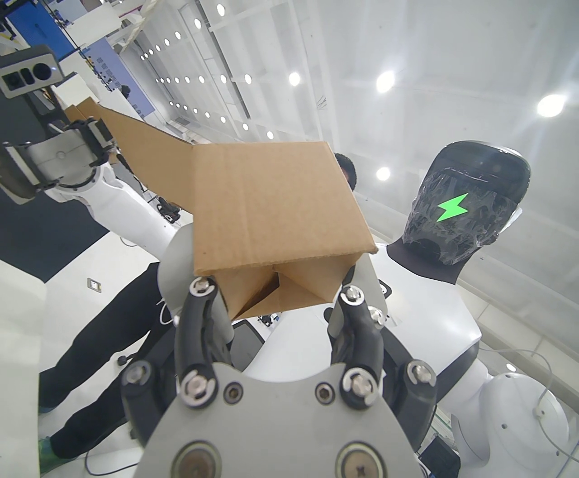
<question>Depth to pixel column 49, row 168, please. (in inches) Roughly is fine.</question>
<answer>That's 8 in.</answer>
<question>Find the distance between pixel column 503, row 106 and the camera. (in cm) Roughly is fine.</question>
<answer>243 cm.</answer>
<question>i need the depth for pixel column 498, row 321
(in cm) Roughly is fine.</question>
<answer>422 cm.</answer>
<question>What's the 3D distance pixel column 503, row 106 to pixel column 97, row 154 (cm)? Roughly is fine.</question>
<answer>About 404 cm.</answer>
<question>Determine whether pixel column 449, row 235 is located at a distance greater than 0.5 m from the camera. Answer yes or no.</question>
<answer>no</answer>
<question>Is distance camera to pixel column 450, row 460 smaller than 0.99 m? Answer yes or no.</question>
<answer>no</answer>
